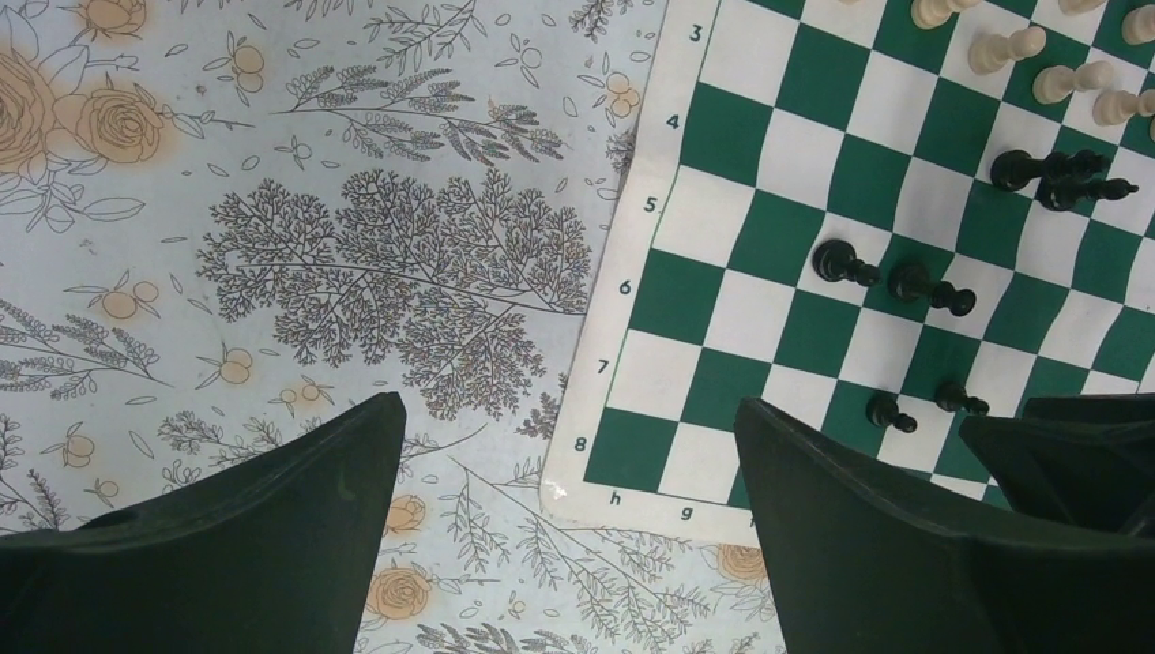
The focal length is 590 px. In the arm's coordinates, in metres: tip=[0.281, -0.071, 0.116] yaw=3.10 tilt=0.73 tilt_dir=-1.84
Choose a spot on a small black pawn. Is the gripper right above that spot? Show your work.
Small black pawn: at (835, 259)
Going straight down, the gripper lands at: (525, 335)
Gap right in the picture ≈ 0.140 m
Gap up in the picture ≈ 0.033 m
Picture right, in the arm's axes = (cos(yaw), sin(yaw)) = (cos(3.10), sin(3.10)) = (-0.999, 0.042)
Picture up, in the arm's axes = (-sin(yaw), cos(yaw)) = (-0.042, -0.999)
Move = gap right · picture right + gap up · picture up = 0.140 · (-0.999, 0.042) + 0.033 · (-0.042, -0.999) = (-0.141, -0.027) m
Target = tip + move = (0.281, -0.071) + (-0.141, -0.027) = (0.140, -0.098) m
Length of the move = √((-0.141)² + (-0.027)²) = 0.144 m
Lined up (within 0.02 m)? 0.144 ≥ 0.02, so no
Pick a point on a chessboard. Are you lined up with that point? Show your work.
Chessboard: at (828, 130)
Going straight down, the gripper lands at: (525, 335)
Gap right in the picture ≈ 0.136 m
Gap up in the picture ≈ 0.090 m
Picture right, in the arm's axes = (cos(yaw), sin(yaw)) = (cos(3.10), sin(3.10)) = (-0.999, 0.042)
Picture up, in the arm's axes = (-sin(yaw), cos(yaw)) = (-0.042, -0.999)
Move = gap right · picture right + gap up · picture up = 0.136 · (-0.999, 0.042) + 0.090 · (-0.042, -0.999) = (-0.140, -0.084) m
Target = tip + move = (0.281, -0.071) + (-0.140, -0.084) = (0.141, -0.155) m
Length of the move = √((-0.140)² + (-0.084)²) = 0.163 m
Lined up (within 0.02 m)? 0.163 ≥ 0.02, so no
